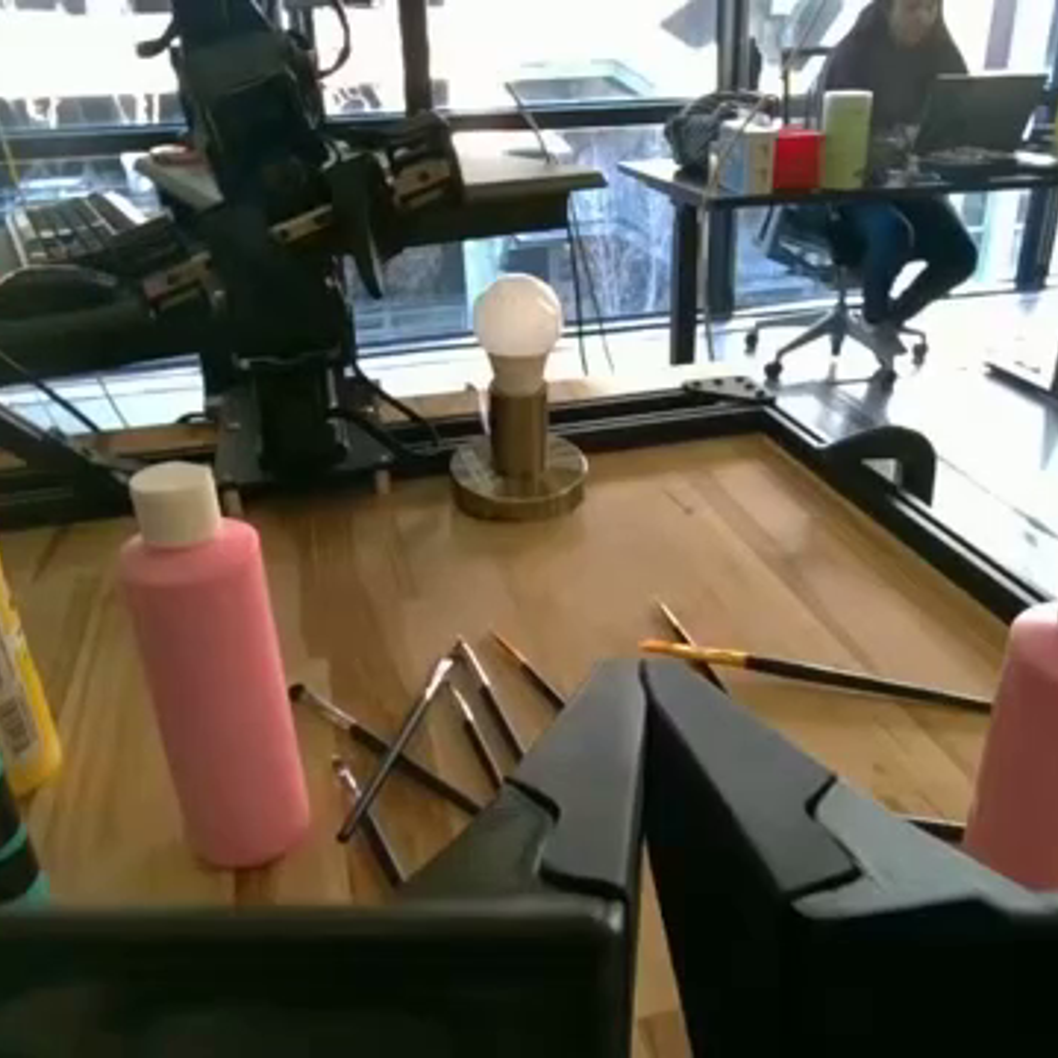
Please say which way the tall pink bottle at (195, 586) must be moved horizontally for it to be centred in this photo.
right
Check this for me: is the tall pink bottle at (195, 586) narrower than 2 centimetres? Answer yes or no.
no
